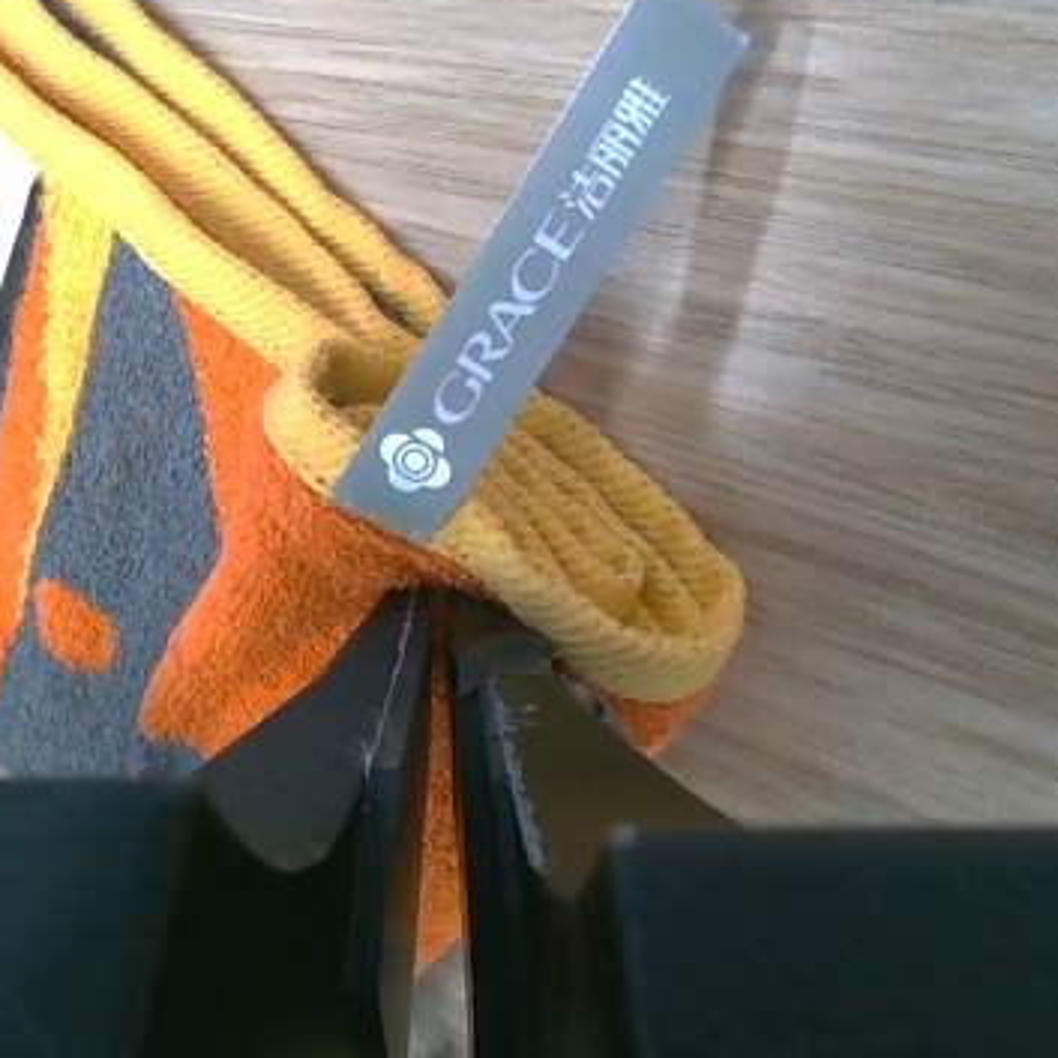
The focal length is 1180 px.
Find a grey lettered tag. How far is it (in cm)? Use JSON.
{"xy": [645, 100], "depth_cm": 11.7}
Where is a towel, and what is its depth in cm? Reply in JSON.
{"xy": [106, 570], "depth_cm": 18.6}
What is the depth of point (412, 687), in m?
0.11
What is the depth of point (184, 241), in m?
0.16
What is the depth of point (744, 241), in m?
0.12
